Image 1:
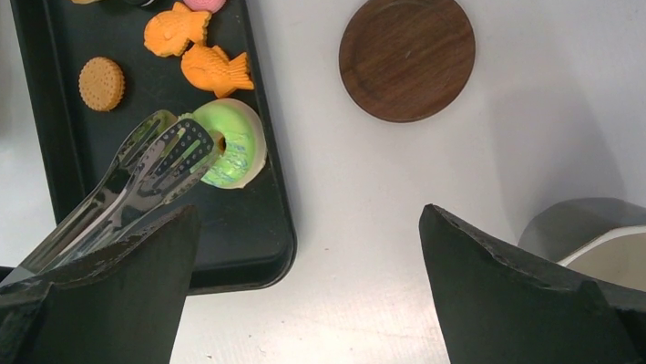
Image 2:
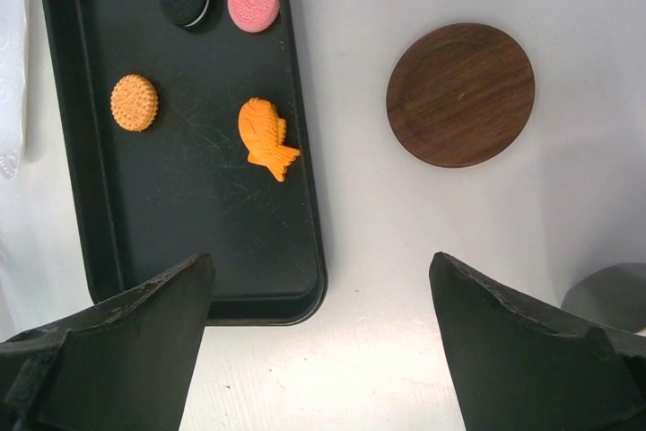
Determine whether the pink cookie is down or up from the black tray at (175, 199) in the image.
up
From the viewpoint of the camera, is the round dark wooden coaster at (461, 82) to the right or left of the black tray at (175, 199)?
right
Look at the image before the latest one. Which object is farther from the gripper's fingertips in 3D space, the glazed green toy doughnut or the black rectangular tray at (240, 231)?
black rectangular tray
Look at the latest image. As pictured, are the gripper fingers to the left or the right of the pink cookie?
right
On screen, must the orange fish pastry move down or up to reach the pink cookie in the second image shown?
up
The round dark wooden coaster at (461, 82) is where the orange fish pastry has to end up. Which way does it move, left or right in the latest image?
right
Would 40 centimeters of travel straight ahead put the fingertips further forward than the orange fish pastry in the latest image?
yep
